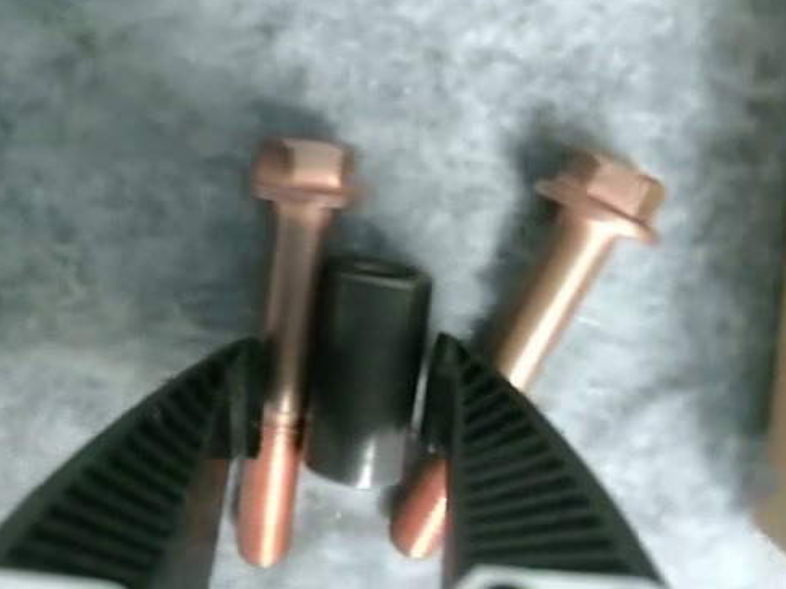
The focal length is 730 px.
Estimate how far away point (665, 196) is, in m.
0.12
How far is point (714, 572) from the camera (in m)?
0.13
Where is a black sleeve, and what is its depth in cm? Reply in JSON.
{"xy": [367, 363], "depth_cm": 10.8}
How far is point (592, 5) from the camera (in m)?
0.12
